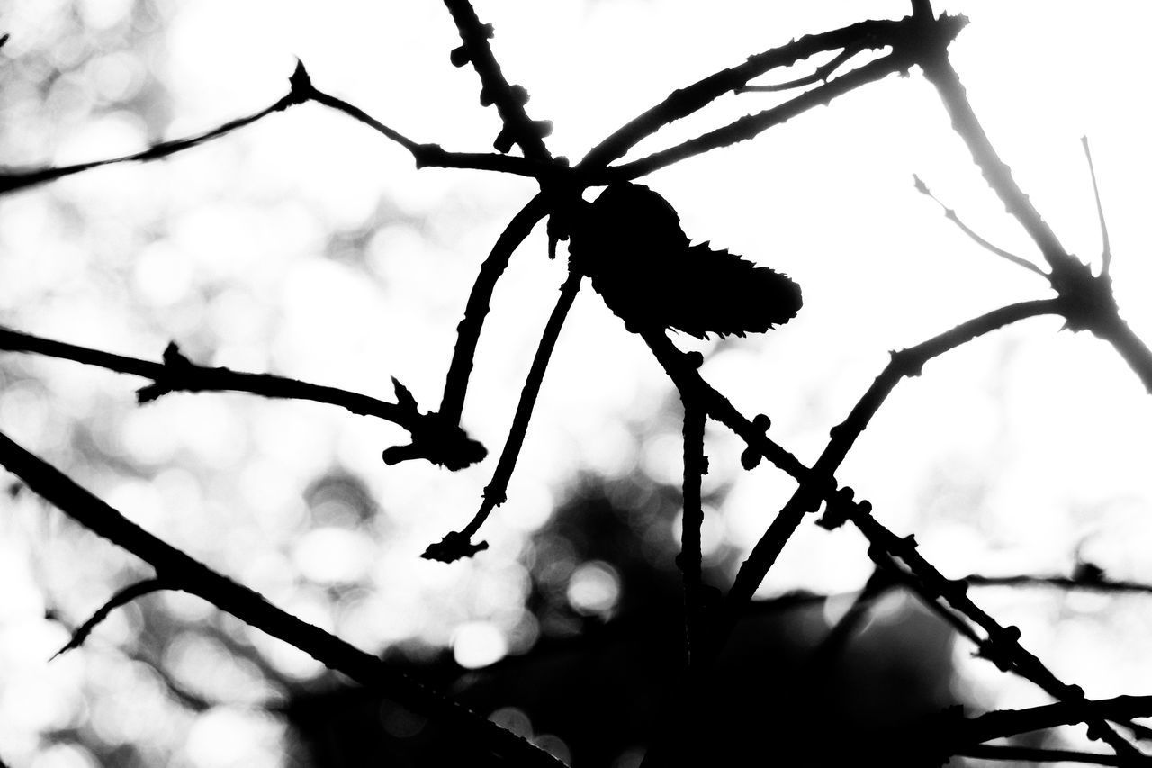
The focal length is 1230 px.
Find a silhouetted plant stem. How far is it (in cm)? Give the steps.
Position in the image: (743, 77)
Opposite edges: (577, 167), (954, 22)
Size in the image = √((954 − 577)² + (167 − 22)²) = 404 px
True size ≈ 7.4 cm
Depth = focal length × true size / size in the image = 1230 × 7.4 / 404 = 22.5 cm
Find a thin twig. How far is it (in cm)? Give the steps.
Position in the image: (758, 120)
Opposite edges: (596, 179), (910, 58)
Size in the image = √((910 − 596)² + (179 − 58)²) = 337 px
True size ≈ 6.0 cm
Depth = focal length × true size / size in the image = 1230 × 6.0 / 337 = 21.9 cm
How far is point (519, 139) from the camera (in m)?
0.235
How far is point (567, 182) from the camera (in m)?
0.232
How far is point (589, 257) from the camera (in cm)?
23.8
